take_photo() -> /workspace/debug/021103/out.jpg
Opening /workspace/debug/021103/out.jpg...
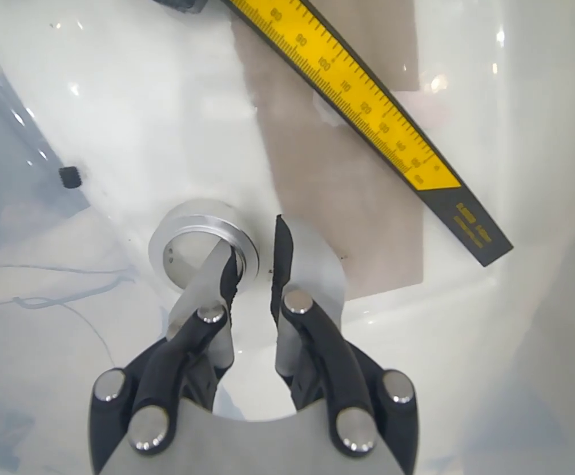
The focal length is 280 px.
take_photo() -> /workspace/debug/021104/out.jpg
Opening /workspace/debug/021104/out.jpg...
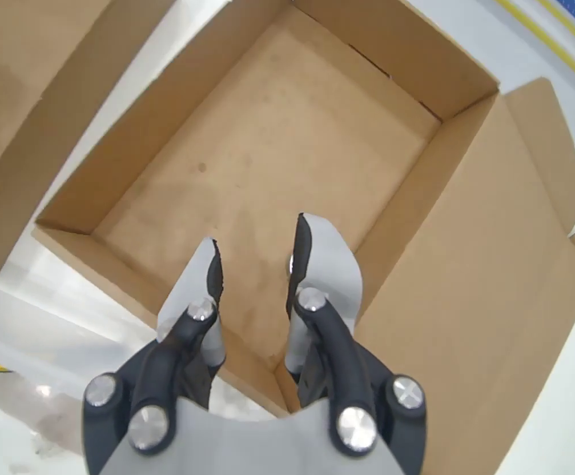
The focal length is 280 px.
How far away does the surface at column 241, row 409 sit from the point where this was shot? 232 millimetres
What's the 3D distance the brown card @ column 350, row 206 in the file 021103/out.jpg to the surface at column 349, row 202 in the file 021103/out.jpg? 2 millimetres
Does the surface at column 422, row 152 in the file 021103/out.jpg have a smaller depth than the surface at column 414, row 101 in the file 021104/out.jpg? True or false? true
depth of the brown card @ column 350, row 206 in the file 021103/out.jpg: 123 millimetres
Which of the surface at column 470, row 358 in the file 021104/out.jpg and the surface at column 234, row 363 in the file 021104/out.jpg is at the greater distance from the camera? the surface at column 470, row 358 in the file 021104/out.jpg
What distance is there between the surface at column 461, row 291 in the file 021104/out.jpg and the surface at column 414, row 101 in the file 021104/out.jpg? 196 millimetres
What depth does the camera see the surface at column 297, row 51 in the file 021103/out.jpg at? 84 millimetres
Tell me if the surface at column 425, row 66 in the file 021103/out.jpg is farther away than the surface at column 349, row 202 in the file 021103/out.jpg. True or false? false
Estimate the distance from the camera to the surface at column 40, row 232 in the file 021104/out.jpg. 150 millimetres
